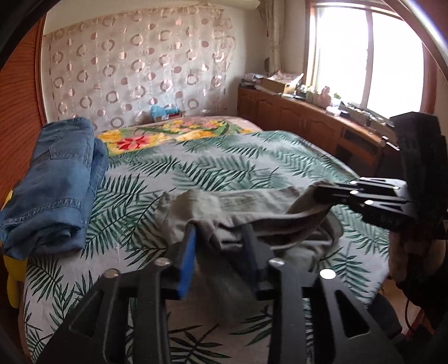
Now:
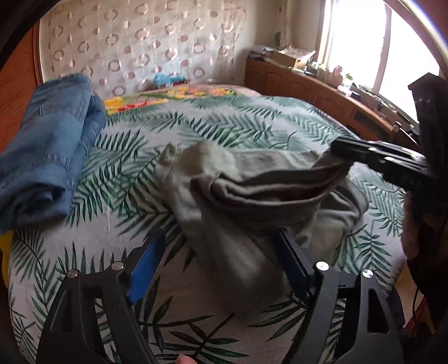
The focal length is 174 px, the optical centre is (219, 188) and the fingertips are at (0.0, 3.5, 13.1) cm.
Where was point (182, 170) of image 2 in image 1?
[176, 214]
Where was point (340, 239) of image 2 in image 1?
[311, 265]
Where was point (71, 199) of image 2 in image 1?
[85, 235]
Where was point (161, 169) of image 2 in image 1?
[159, 214]
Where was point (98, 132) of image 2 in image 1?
[102, 175]
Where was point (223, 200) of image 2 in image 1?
[205, 240]
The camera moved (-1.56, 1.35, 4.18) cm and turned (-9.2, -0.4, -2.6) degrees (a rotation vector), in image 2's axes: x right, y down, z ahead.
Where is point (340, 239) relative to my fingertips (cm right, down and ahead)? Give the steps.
Match in image 1: (311, 265)
Lens distortion: too large to triangulate
Depth by eye ≈ 13.2 cm
Right of the camera ≈ 11.7 cm
Down from the camera ≈ 5.0 cm
Offset = (right, down, depth) - fingertips = (11.7, 5.0, 13.2) - (0.0, 3.5, 13.1) = (11.7, 1.5, 0.1) cm
Between the fingers? no
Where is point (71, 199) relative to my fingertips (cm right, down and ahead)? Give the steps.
Match in image 1: (85, 235)
Lens distortion: too large to triangulate
Depth by eye ≈ 13.9 cm
Right of the camera ≈ -16.3 cm
Down from the camera ≈ 1.3 cm
Offset = (right, down, depth) - fingertips = (-16.3, 1.3, 13.9) - (0.0, 3.5, 13.1) = (-16.3, -2.2, 0.8) cm
Between the fingers? no
